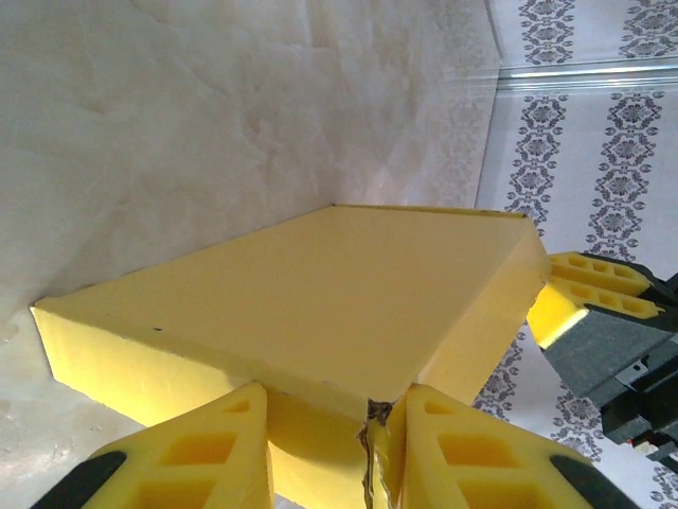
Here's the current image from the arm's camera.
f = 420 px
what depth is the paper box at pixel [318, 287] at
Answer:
approximately 14.4 cm
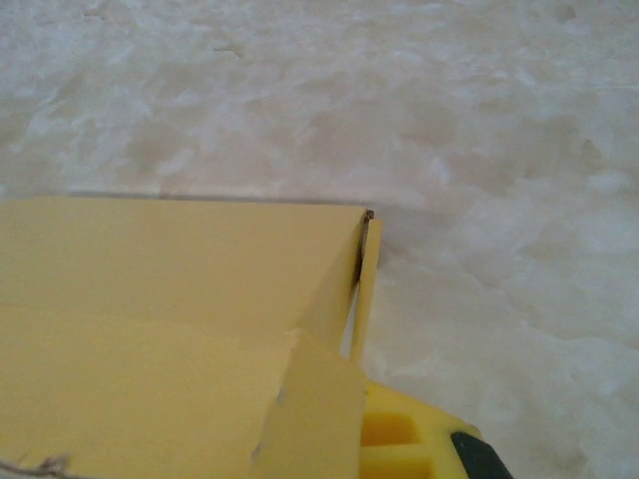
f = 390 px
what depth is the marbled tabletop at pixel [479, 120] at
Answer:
approximately 22.0 cm
